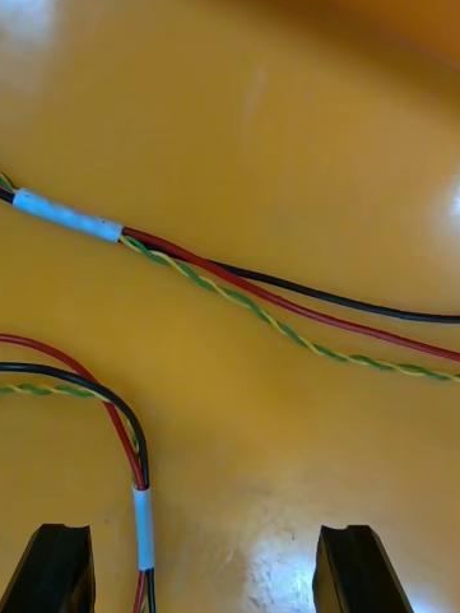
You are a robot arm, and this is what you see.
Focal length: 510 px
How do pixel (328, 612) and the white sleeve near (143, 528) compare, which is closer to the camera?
pixel (328, 612)
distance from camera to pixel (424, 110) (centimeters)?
10.9
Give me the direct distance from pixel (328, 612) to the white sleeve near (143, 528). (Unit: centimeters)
5.6
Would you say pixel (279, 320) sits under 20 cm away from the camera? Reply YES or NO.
YES
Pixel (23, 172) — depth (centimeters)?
10.8
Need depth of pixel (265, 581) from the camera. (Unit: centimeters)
13.9
